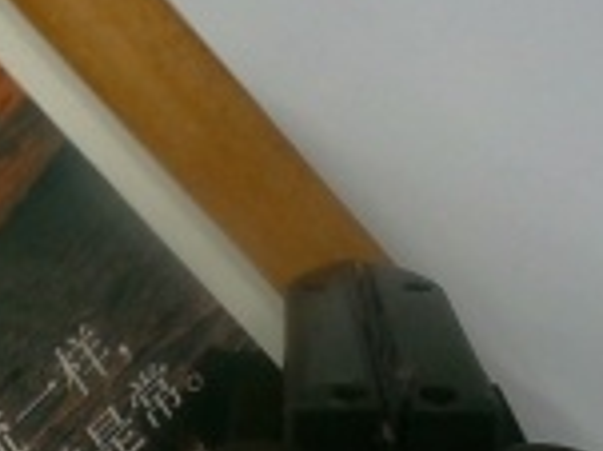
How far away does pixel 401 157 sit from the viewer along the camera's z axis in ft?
0.557

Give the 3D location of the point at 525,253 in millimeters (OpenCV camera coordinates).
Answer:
(40, 5, 158)

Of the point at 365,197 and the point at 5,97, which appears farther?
the point at 365,197

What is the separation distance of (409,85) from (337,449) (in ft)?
0.376

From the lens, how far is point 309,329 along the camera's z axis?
0.091 meters

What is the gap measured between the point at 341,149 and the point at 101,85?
52 millimetres

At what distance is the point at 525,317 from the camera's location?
15.1cm

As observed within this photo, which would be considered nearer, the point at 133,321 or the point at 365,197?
the point at 133,321

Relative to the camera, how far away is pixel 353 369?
83 millimetres

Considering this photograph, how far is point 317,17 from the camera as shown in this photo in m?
0.189

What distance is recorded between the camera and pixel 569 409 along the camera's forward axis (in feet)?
0.468

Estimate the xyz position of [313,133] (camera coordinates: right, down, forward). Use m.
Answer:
(0.002, -0.018, 0.173)

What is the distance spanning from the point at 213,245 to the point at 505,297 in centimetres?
5.6

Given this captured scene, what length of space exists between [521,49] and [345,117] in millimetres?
41

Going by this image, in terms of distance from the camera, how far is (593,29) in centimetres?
18.8

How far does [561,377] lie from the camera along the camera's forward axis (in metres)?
0.146

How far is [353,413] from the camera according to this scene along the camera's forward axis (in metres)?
0.077

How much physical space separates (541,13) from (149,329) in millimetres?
116

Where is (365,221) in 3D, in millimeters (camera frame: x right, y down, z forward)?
(12, 0, 162)

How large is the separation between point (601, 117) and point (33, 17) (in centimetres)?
10.8
